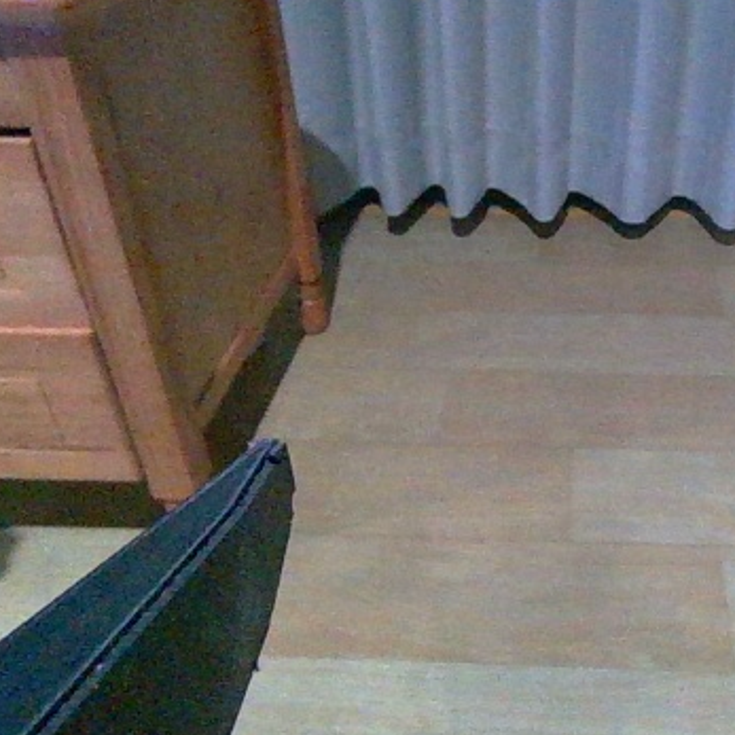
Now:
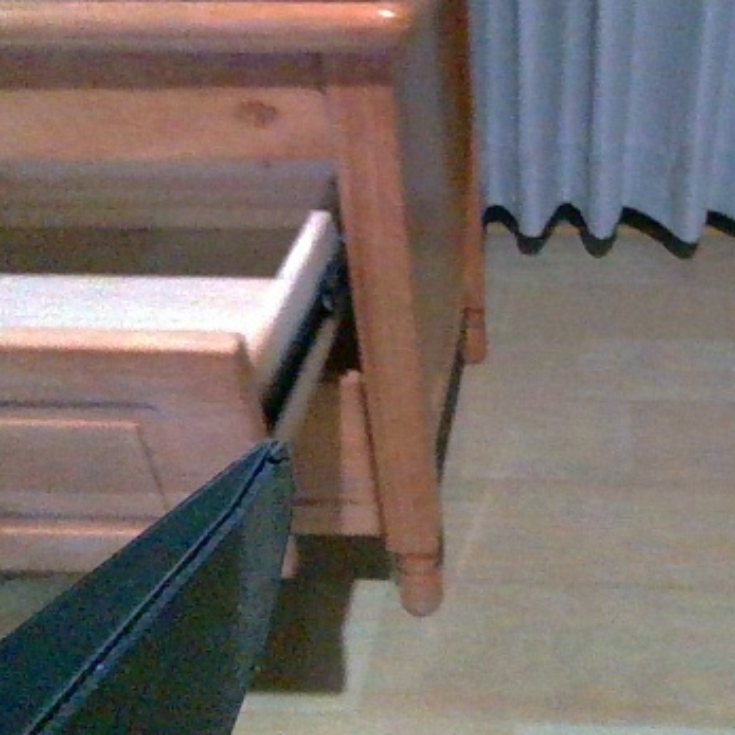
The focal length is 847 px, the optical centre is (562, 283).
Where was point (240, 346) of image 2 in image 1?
moved
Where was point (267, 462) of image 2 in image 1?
on the gripper
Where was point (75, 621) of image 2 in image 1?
on the gripper
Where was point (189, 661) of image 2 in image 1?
on the gripper
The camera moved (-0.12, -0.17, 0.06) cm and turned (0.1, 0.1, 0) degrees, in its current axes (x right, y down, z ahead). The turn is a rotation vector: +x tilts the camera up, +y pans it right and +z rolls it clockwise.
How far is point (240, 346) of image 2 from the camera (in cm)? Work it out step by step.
In image 1: it moved, so can't triangulate
Depth ≈ 35.6 cm
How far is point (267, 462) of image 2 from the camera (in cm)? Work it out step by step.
In image 1: it moves with the camera, so can't triangulate
Depth ≈ 9.4 cm
